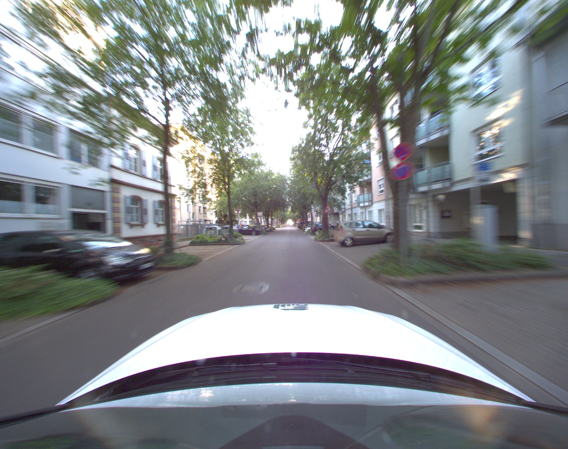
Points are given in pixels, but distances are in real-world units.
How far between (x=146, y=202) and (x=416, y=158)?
17685mm

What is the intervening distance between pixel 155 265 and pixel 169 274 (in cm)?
95

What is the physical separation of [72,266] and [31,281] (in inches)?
50.4

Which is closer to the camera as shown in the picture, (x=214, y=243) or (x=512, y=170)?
(x=512, y=170)

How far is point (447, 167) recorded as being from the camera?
38.0ft

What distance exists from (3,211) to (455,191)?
73.3 feet

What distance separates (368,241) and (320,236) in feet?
19.0

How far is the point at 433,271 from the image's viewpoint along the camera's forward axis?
516 centimetres

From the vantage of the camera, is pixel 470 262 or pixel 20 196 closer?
pixel 470 262

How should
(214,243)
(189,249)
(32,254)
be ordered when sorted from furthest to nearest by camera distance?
(214,243), (189,249), (32,254)

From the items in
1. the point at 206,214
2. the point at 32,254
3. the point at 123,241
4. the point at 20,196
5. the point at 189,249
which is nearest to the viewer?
the point at 32,254

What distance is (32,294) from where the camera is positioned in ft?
13.9

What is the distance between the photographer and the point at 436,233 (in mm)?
13282

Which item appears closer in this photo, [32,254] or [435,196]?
[32,254]

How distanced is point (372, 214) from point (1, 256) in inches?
988

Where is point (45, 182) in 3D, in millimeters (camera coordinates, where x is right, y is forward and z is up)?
(-10946, 9575, 1823)

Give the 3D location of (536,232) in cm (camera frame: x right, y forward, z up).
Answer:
(905, 772, -31)

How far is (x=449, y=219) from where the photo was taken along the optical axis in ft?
44.3

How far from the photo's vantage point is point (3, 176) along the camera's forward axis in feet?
26.8

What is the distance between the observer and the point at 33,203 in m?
9.15

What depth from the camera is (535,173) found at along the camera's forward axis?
7700 millimetres

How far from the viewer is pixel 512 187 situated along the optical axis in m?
8.66

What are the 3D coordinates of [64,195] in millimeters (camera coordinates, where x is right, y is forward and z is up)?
(-10887, 10337, 1354)
